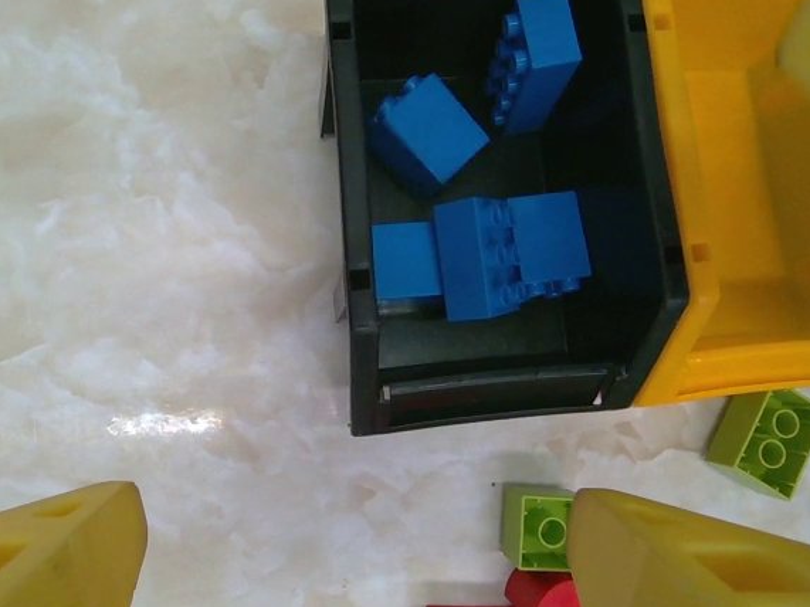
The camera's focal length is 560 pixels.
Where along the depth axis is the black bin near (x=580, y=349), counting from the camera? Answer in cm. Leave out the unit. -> 25.4
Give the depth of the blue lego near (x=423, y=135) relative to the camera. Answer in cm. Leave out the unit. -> 24.0
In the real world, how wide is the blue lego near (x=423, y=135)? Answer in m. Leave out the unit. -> 0.042
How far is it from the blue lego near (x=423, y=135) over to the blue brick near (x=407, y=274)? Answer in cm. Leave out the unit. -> 6.2
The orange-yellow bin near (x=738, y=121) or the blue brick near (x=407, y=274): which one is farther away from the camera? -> orange-yellow bin
